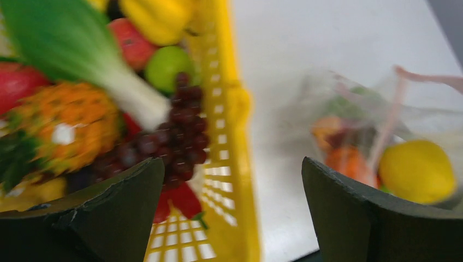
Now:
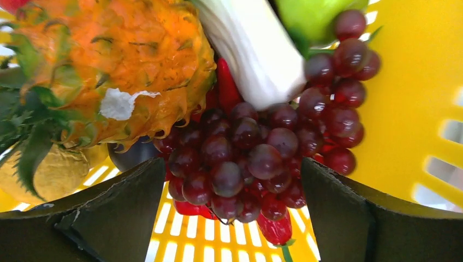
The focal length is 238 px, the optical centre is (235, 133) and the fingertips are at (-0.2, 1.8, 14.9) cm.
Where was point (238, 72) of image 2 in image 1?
[136, 116]
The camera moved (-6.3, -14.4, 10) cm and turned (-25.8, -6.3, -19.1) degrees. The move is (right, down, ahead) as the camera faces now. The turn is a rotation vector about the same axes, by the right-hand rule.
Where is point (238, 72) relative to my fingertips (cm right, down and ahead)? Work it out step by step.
Match in image 1: (136, 116)
Lens distortion: small
Corrected for the turn = (136, 116) rotated by (25.8, 6.3, 19.1) degrees = (183, -33)
Disparity in y = -33 - 72 = -105 px
Pixels from centre = -33 - 133 = -166 px
Depth = (focal length * move down - pixels from centre * move ahead) / disparity = (238 * (-14.4) - (-166) * 10) / (-105) = (-3427.2 - (-1660)) / (-105) = -1767.2 / (-105) = 16.8 cm
Right of the camera = (x - centre x) * depth / focal length = (238 - 235) * 16.8 / 238 = 0.2 cm
Down from the camera = (y - centre y) * depth / focal length = (72 - 133) * 16.8 / 238 = -4.3 cm
Offset = (right, down, depth) - fingertips = (0.2, -4.3, 16.8) - (-0.2, 1.8, 14.9) = (0.4, -6.1, 1.9) cm
Would closing now pinch that exact spot? no
